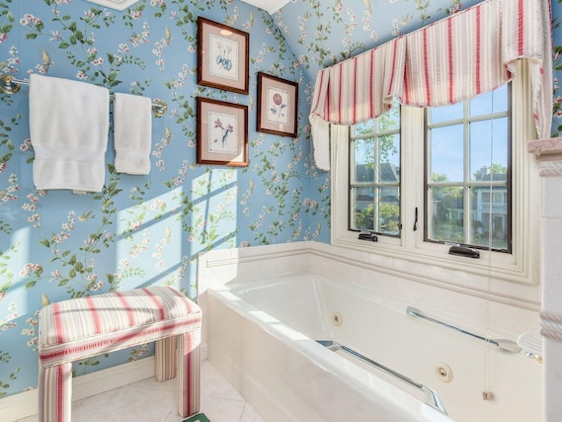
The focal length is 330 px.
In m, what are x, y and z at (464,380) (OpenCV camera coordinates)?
(0.85, 0.79, 1.58)

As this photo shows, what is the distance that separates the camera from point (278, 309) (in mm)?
2282

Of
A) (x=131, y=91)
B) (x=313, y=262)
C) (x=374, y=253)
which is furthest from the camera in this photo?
(x=313, y=262)

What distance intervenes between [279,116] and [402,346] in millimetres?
1698

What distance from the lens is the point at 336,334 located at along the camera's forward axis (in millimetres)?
2265

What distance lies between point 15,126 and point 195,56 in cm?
104

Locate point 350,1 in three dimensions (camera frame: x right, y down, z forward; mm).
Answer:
(416, -1269, 2034)

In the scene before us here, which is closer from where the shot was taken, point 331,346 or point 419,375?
point 419,375

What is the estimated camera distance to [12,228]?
1510 mm

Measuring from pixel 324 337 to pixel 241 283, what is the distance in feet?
2.23

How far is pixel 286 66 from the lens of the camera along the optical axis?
8.18ft

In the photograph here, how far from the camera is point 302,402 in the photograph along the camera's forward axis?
4.56 ft

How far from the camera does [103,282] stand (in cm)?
176

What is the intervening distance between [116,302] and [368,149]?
5.90 feet

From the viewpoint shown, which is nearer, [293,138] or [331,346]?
[331,346]

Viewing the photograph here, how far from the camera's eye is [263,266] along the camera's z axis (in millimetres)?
2428

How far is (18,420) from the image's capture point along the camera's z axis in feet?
5.03

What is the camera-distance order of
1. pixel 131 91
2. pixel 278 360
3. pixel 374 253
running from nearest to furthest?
pixel 278 360 < pixel 131 91 < pixel 374 253

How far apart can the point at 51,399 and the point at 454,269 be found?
6.32 ft

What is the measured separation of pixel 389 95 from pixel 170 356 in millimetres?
1943

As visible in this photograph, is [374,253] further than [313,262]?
No

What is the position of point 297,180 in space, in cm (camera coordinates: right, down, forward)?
(13, -24, 261)

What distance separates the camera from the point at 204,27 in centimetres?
204
